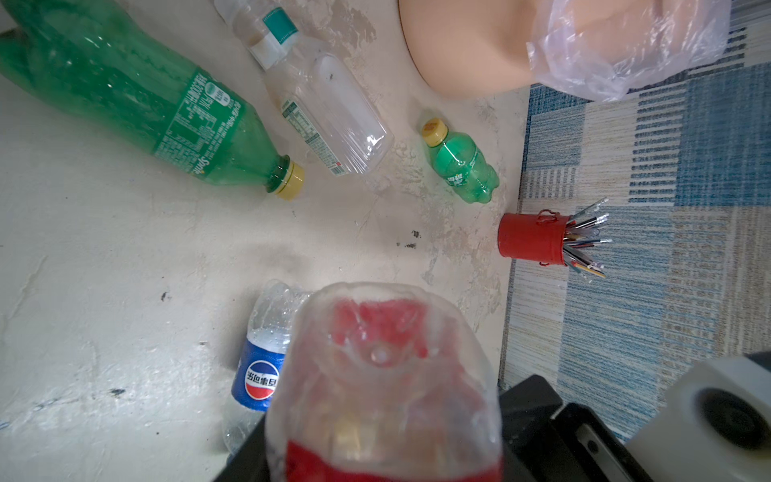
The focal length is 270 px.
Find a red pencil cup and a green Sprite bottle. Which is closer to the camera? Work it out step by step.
Red pencil cup: pixel (531, 235), depth ≈ 51.8 cm
Green Sprite bottle: pixel (78, 56), depth ≈ 12.7 cm
Depths: 12.7 < 51.8
Answer: green Sprite bottle
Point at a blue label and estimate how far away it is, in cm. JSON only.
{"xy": [255, 382], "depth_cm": 20.3}
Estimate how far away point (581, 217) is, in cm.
48.8
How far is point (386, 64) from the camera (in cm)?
32.8
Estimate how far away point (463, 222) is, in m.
0.47
